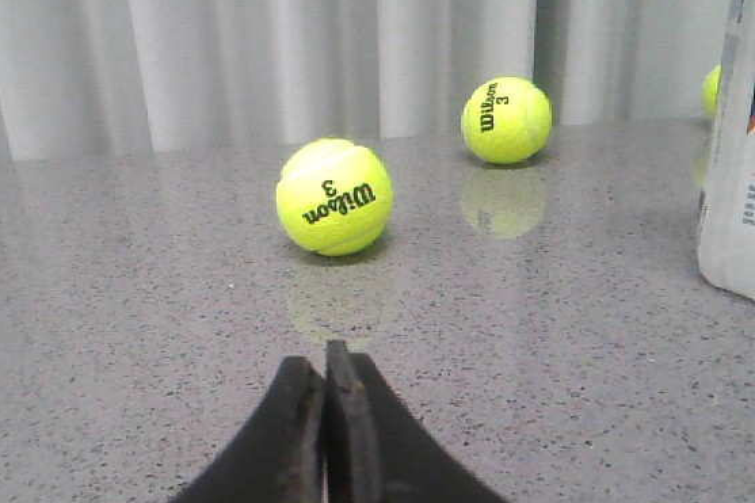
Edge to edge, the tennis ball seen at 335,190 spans 6.4 centimeters.
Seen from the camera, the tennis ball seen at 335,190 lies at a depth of 36.0 centimeters.
